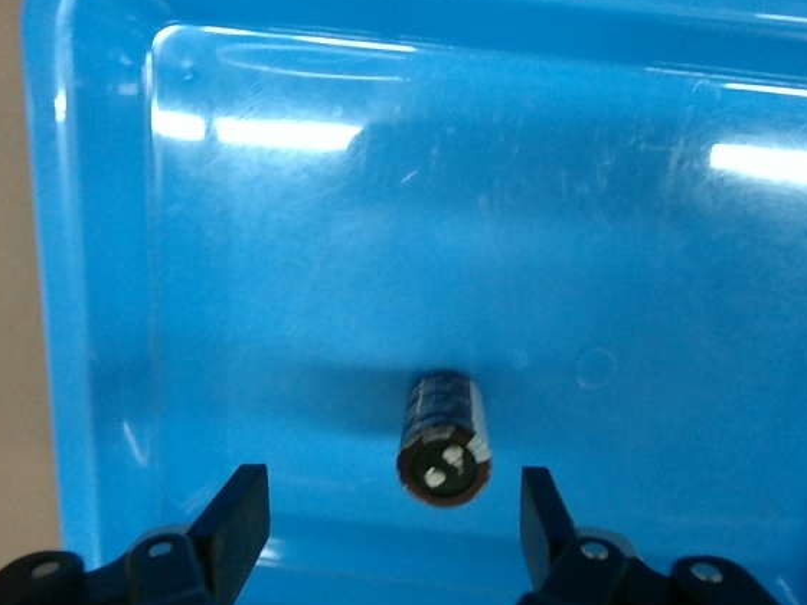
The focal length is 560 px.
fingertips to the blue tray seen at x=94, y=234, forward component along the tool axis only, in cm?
Around 2.8 centimeters to go.

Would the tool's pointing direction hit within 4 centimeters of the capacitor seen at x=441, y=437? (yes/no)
yes

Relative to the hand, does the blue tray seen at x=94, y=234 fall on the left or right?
Easy: left.

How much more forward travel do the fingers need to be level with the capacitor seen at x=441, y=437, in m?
0.011 meters.

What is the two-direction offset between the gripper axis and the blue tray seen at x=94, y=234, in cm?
Shift 10.1 centimeters left and 8.1 centimeters up.

